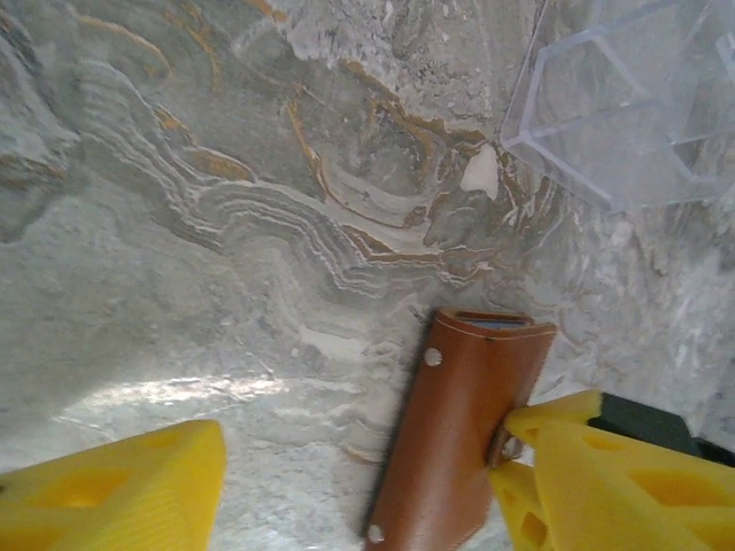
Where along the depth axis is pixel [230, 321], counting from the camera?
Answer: 116 millimetres
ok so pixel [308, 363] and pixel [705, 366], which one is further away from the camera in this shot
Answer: pixel [705, 366]
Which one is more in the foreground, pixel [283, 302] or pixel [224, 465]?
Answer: pixel [224, 465]
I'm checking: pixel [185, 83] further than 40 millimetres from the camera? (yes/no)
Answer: yes
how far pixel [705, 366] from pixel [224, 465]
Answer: 557 millimetres
